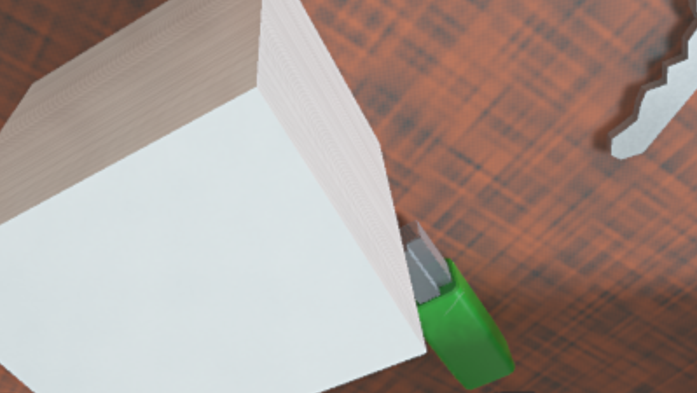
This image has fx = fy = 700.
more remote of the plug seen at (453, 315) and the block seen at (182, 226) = the plug
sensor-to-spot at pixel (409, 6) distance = 13 cm
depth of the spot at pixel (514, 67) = 14 cm
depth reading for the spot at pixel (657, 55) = 14 cm
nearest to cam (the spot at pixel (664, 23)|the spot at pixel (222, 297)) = the spot at pixel (222, 297)
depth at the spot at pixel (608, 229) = 16 cm
